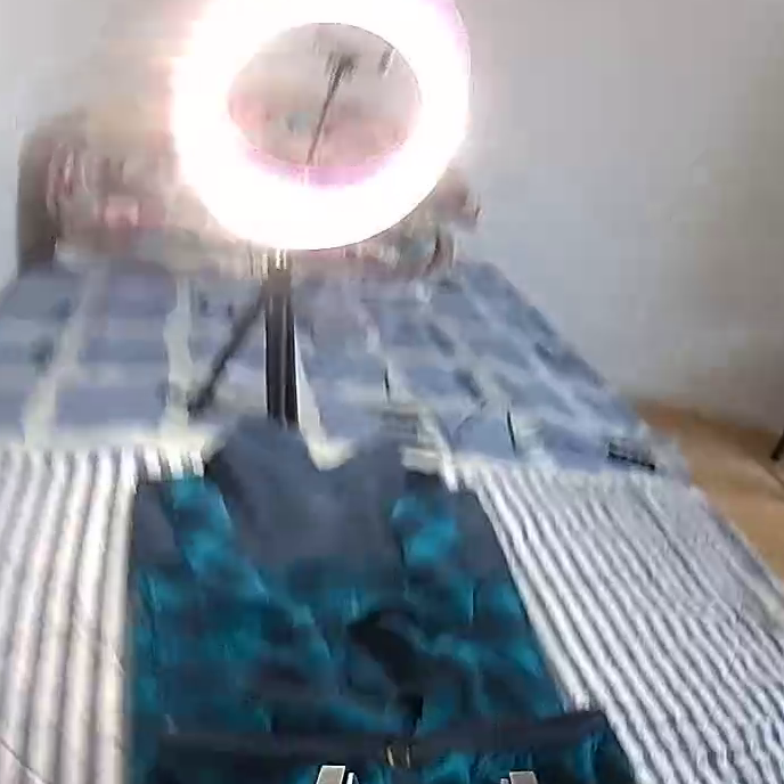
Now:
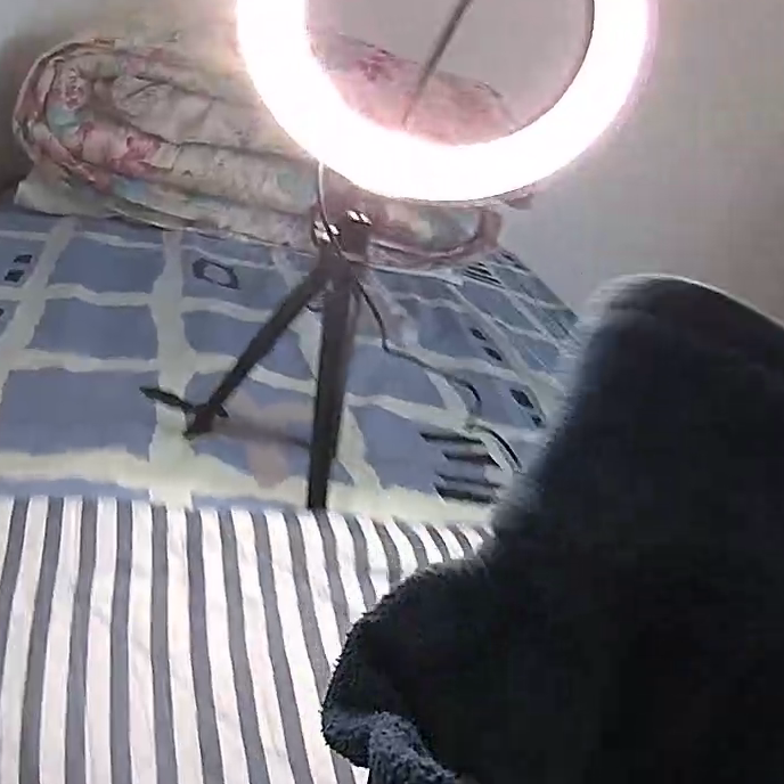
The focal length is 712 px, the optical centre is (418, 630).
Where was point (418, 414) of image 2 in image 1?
[366, 396]
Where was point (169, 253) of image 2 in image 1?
[180, 293]
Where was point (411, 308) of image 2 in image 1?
[377, 315]
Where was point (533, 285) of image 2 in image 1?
[500, 287]
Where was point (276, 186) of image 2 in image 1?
hidden
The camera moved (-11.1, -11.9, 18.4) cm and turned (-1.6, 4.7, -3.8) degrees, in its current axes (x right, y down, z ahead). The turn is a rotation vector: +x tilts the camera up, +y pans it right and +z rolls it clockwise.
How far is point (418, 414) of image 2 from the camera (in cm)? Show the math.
Same point in image 1: (366, 396)
Lens distortion: too large to triangulate
Depth ≈ 65.4 cm
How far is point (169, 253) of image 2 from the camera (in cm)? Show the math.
Same point in image 1: (180, 293)
Lens distortion: too large to triangulate
Depth ≈ 72.8 cm
